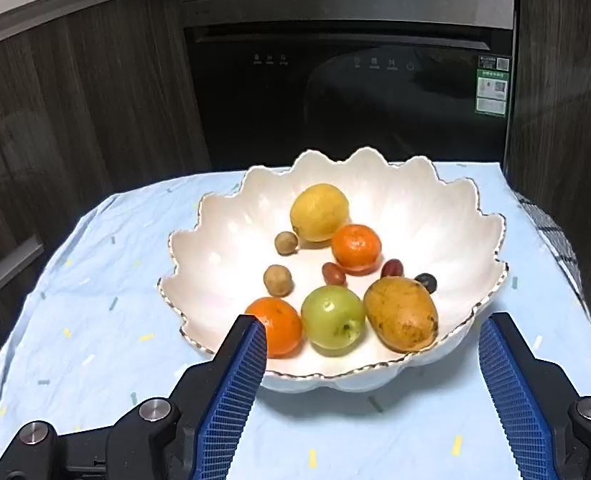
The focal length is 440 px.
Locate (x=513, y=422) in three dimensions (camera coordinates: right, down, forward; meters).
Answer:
(0.047, 0.042, 0.084)

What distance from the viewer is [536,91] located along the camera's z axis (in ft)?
1.58

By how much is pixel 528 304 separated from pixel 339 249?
0.562 feet

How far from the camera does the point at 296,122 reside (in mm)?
731

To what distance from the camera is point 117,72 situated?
69.9cm

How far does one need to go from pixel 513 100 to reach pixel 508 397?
0.53 metres

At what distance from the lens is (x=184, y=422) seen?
0.264 ft

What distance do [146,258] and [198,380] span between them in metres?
0.40

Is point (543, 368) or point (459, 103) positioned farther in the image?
point (459, 103)

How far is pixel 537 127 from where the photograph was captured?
1.672 ft

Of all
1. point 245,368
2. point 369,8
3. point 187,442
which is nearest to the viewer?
point 187,442

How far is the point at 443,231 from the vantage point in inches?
15.35

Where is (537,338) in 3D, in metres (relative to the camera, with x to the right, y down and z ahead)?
(0.185, 0.080, 0.303)

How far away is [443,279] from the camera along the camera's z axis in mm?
366

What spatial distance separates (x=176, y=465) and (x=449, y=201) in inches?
14.38

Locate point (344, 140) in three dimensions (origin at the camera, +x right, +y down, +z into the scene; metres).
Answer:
(0.077, -0.161, 0.701)

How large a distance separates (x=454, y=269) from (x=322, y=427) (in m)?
0.17

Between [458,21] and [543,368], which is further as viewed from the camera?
[458,21]

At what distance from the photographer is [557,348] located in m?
0.29

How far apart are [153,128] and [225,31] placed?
0.24m

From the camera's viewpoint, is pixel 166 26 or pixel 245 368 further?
pixel 166 26

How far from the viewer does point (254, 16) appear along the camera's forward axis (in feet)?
2.11

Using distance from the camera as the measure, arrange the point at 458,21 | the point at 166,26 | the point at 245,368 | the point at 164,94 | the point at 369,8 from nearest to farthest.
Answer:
the point at 245,368 < the point at 458,21 < the point at 369,8 < the point at 166,26 < the point at 164,94
